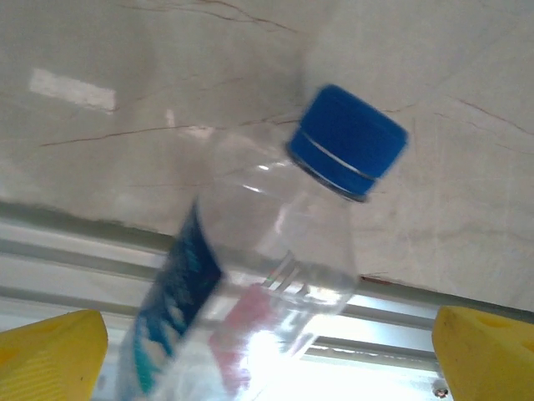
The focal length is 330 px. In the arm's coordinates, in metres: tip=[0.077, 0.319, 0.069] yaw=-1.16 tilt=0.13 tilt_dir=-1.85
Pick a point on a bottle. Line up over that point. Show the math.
Bottle: at (265, 238)
Where the gripper would land: (254, 223)
Error right in the image: about 0.004 m
Error up in the image: about -0.007 m
Image right, in the arm's axes = (cos(yaw), sin(yaw)) = (cos(-1.16), sin(-1.16)) = (0.399, -0.917)
Image up, in the arm's axes = (-sin(yaw), cos(yaw)) = (0.917, 0.399)
Move = error right * image right + error up * image up = 0.004 * (0.399, -0.917) + (-0.007) * (0.917, 0.399) = (-0.005, -0.006) m
Target = tip + move = (0.077, 0.319) + (-0.005, -0.006) = (0.072, 0.313) m
Length of the move = sqrt((-0.005)^2 + (-0.006)^2) = 0.008 m
Lined up before the move (within 0.02 m)? 0.008 < 0.02, so yes
